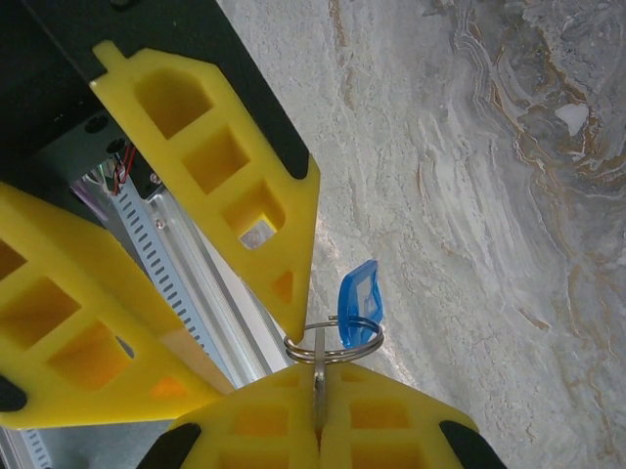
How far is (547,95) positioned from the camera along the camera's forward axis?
26.9cm

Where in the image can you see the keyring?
[335,342]

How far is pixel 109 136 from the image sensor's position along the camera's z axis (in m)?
0.107

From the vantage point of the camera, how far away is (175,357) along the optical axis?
0.228 ft

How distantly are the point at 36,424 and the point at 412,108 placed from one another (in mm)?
306

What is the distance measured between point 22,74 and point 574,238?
0.314 metres

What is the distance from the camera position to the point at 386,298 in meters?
0.329

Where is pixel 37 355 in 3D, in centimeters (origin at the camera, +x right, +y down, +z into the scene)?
(-4.4, 1.9, 6.1)

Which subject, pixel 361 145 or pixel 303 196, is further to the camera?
pixel 361 145

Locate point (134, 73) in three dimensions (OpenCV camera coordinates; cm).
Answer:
(-3.0, -2.7, 6.2)

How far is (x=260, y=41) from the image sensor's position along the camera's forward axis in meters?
0.358

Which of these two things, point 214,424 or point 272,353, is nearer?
point 214,424

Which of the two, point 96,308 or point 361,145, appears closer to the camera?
point 96,308

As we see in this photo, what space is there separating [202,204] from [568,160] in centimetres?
28.6

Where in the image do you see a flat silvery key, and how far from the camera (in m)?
(317, 386), 0.073 m

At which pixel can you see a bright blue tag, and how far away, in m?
(358, 302), 0.117 m

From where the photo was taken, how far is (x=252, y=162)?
0.072m

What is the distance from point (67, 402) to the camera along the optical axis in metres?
0.063

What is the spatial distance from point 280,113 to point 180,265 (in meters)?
0.381

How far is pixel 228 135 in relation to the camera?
72 millimetres
